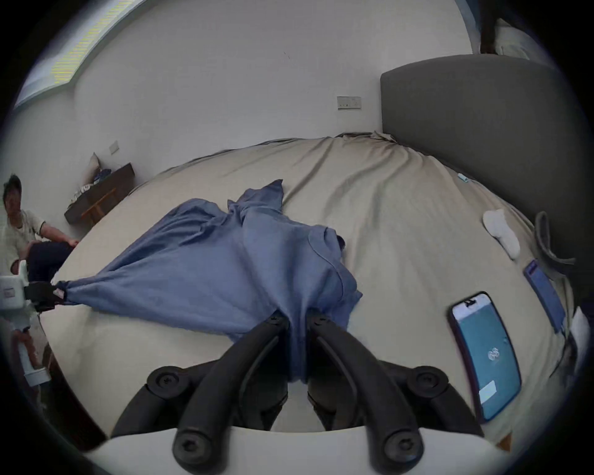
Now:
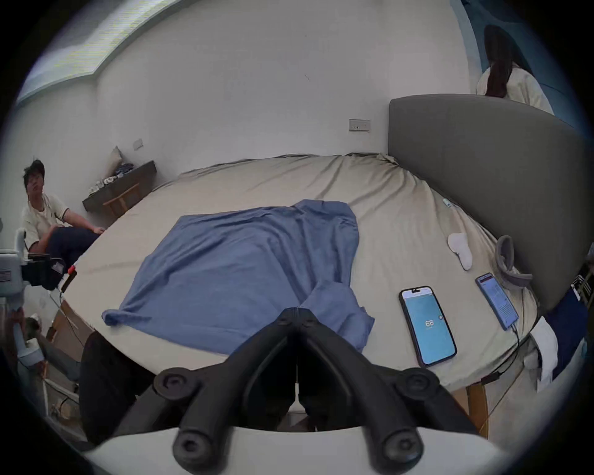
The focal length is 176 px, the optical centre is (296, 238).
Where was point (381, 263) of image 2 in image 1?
[412, 261]
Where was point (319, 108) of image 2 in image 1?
[303, 87]
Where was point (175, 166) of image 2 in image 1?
[153, 166]
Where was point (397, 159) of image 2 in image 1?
[395, 137]
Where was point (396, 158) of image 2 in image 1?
[393, 136]
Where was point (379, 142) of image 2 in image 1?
[372, 120]
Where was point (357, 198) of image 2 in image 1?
[359, 171]
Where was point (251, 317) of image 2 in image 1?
hidden
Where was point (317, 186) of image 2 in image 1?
[305, 164]
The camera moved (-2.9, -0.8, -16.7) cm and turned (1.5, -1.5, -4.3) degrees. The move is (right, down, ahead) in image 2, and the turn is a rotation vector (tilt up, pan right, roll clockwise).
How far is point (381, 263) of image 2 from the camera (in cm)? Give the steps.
Match in image 1: (412, 261)
Lens distortion: too large to triangulate
Depth ≈ 37.4 cm
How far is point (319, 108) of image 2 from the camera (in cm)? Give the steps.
Match in image 1: (303, 87)
Lens distortion: too large to triangulate
Depth ≈ 110.4 cm
